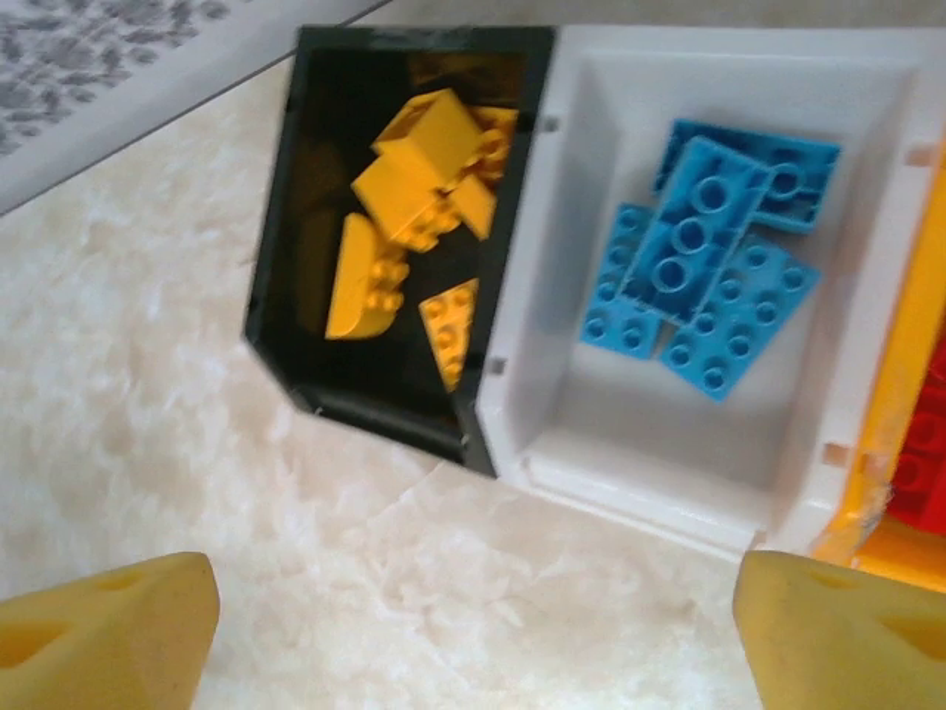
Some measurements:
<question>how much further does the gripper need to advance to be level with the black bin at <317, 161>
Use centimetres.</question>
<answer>roughly 21.5 centimetres</answer>
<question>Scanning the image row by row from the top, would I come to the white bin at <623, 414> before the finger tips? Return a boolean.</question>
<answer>true</answer>
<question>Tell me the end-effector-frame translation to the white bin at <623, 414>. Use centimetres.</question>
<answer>right by 7.0 centimetres / down by 6.8 centimetres / forward by 16.5 centimetres</answer>
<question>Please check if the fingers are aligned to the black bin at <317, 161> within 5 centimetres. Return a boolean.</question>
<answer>false</answer>
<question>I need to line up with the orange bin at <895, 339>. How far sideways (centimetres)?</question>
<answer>right by 12.1 centimetres</answer>
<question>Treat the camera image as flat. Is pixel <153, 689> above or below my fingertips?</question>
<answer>below</answer>
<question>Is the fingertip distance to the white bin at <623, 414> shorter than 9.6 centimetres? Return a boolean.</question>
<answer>false</answer>
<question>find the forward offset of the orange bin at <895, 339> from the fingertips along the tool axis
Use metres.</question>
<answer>roughly 0.082 metres</answer>
